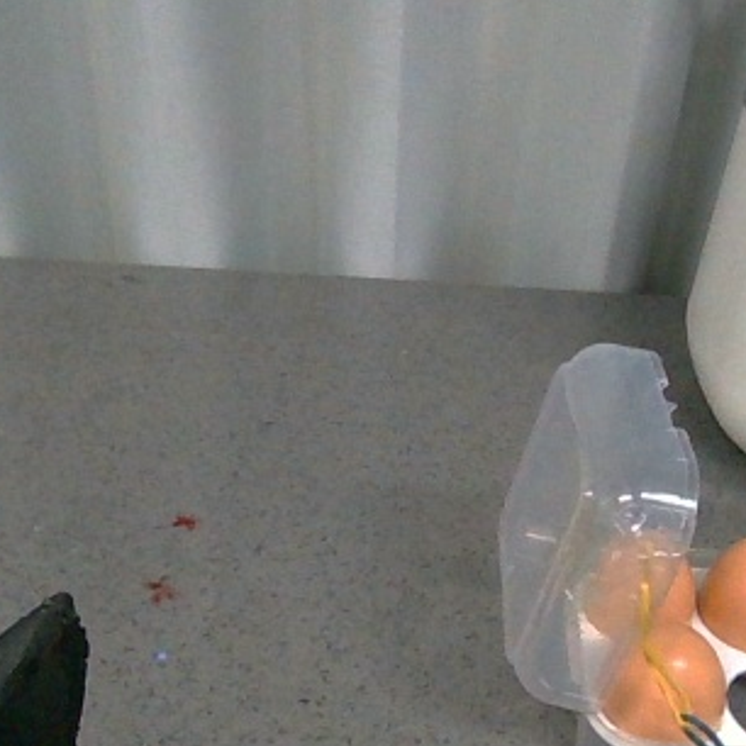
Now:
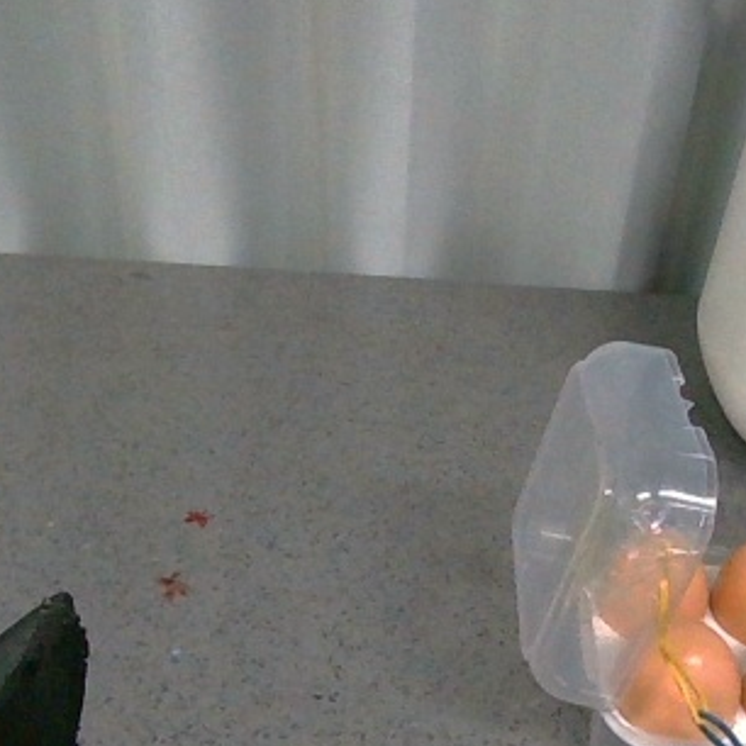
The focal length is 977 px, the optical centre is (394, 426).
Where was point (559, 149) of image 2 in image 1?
[548, 151]
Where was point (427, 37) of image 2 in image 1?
[416, 39]
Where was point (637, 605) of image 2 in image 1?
[619, 608]
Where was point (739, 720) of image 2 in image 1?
[725, 722]
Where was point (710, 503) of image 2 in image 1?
[691, 505]
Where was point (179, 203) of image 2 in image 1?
[168, 206]
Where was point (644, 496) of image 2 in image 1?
[626, 498]
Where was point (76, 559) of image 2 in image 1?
[63, 564]
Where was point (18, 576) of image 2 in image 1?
[4, 581]
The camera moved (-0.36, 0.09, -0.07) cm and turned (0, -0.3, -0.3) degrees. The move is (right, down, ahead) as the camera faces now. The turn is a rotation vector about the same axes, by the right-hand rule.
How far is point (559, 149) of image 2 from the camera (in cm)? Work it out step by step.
Same point in image 1: (548, 151)
Lens distortion: small
With the camera's turn undone = (548, 151) rotated by (0, 0.3, 0.3) degrees = (555, 152)
Shift in x = 555 - 559 = -4 px, too small to triangulate
Depth: about 65.8 cm
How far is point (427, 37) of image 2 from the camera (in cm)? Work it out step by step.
Same point in image 1: (416, 39)
Lens distortion: small
With the camera's turn undone = (416, 39) rotated by (0, 0.3, 0.3) degrees = (423, 39)
Shift in x = 423 - 427 = -4 px, too small to triangulate
Depth: about 62.2 cm
